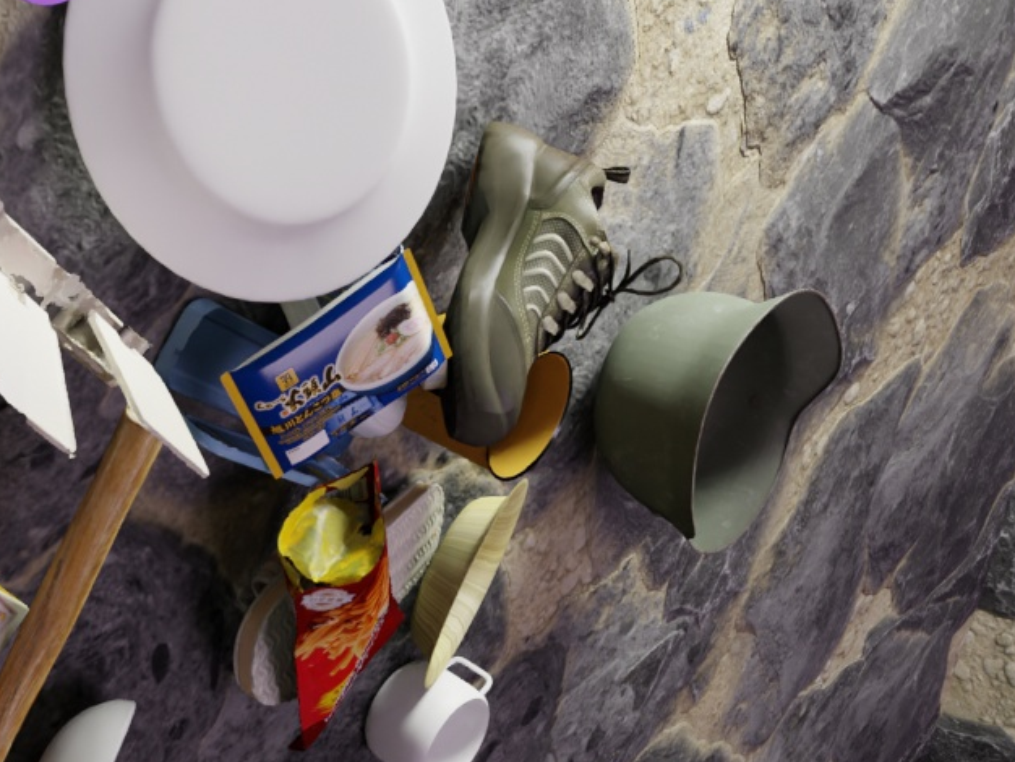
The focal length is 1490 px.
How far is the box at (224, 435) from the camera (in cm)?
95.2
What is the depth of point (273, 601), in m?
1.06
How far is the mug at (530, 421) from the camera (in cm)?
107.7
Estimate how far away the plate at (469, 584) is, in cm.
119.5
